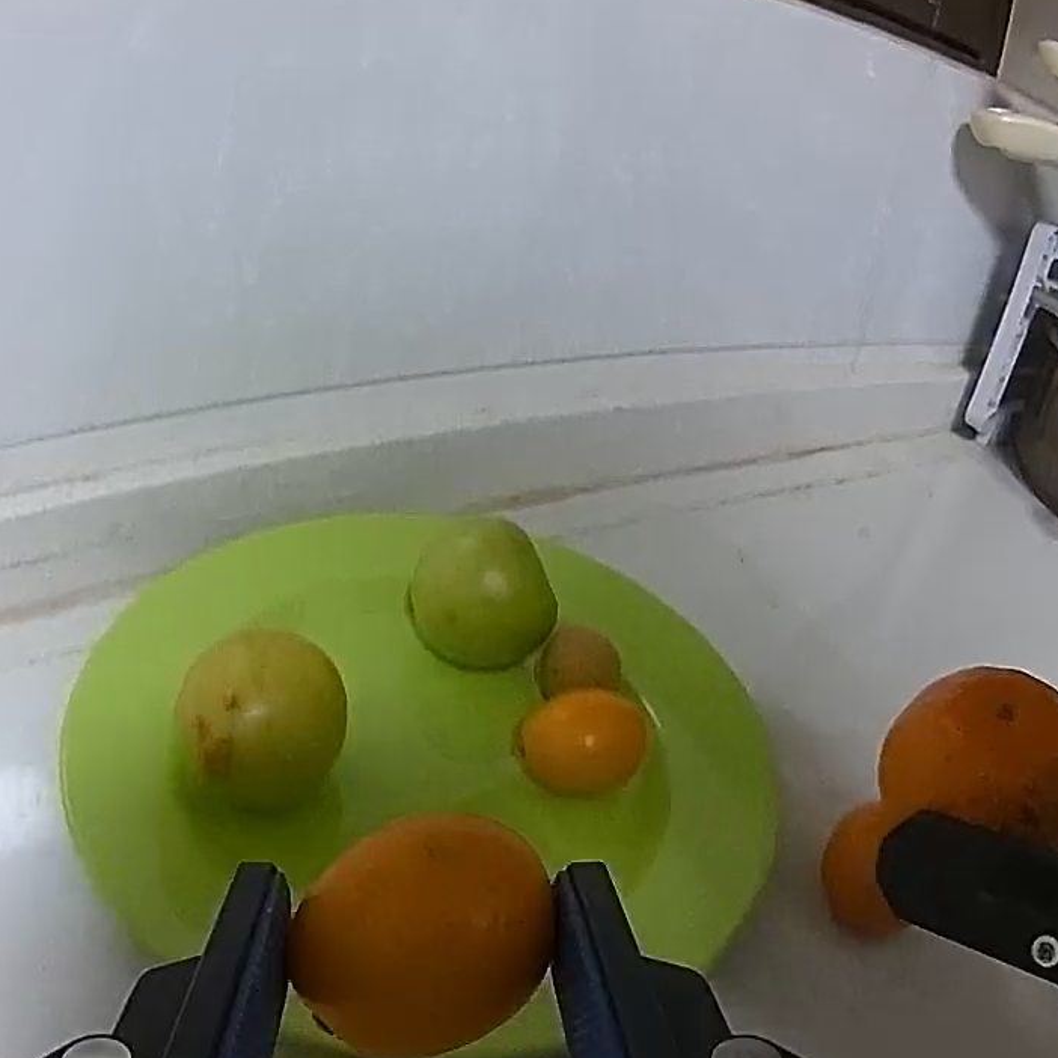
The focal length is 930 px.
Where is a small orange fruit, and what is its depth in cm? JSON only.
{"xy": [584, 742], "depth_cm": 27.0}
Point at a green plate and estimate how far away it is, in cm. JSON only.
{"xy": [684, 837], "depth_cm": 26.5}
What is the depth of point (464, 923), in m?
0.10
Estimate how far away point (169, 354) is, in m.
0.31
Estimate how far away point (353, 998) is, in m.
0.10
